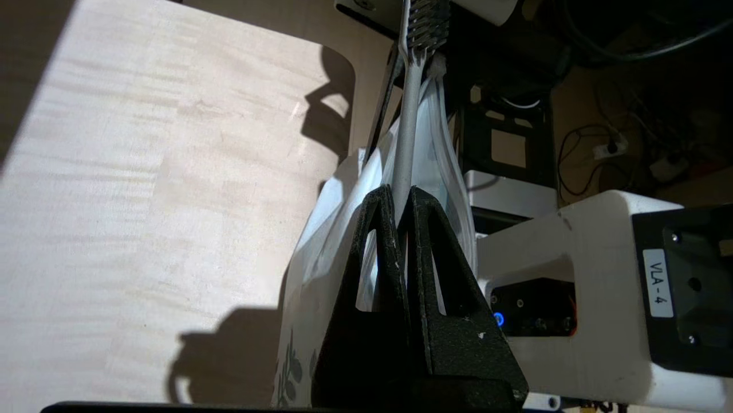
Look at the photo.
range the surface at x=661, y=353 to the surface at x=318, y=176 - 9.4 inches
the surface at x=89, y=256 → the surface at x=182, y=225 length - 2.1 inches
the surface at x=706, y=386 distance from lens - 8.4 inches
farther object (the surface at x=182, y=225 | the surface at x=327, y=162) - the surface at x=327, y=162
